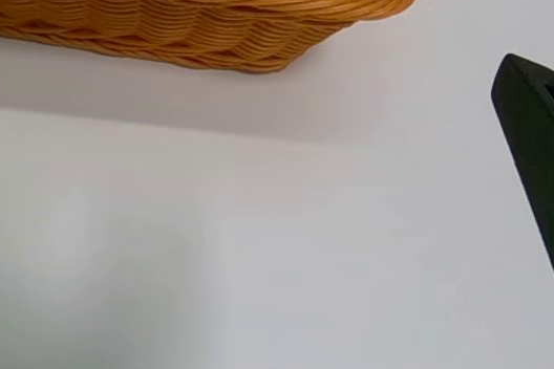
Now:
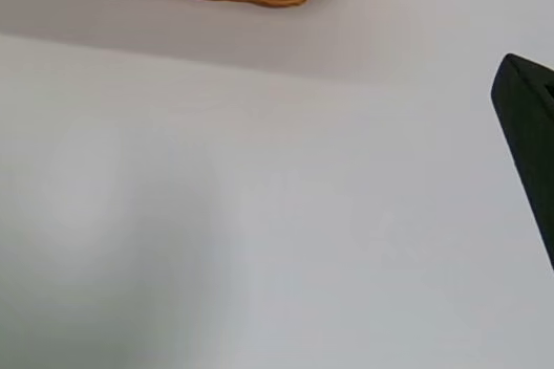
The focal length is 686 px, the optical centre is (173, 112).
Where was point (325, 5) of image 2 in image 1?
[305, 70]
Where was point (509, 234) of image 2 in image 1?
[484, 284]
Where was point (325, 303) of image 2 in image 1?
[311, 357]
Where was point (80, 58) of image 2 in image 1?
[74, 128]
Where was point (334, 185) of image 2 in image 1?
[316, 242]
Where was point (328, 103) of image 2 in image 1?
[309, 163]
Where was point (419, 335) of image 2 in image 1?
out of view
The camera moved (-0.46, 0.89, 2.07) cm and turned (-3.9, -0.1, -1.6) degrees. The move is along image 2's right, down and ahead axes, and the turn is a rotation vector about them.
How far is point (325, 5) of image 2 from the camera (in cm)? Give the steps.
Match in image 1: (305, 70)
Lens distortion: small
Corrected for the turn = (305, 70) rotated by (3.9, 0.1, 1.6) degrees = (309, 27)
Disparity in y = 27 − 5 = 22 px
Pixels from centre = 27 − 112 = -85 px
Depth = (focal length × move down − pixels from centre × move ahead) ÷ disparity = (686 × 0.89 − (-85) × 2.07) ÷ 22 = (610.54 − (-175.95)) ÷ 22 = 786.49 ÷ 22 = 35.7 cm
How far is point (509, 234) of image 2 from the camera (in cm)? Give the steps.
Match in image 1: (484, 284)
Lens distortion: small
Corrected for the turn = (484, 284) rotated by (3.9, 0.1, 1.6) degrees = (477, 244)
Disparity in x = 477 − 509 = -32 px
Pixels from centre = 477 − 173 = 304 px
Depth = (focal length × move right − pixels from centre × move ahead) ÷ disparity = (686 × (-0.46) − 304 × 2.07) ÷ (-32) = (-315.56 − 629.28) ÷ (-32) = -944.84 ÷ (-32) = 29.5 cm
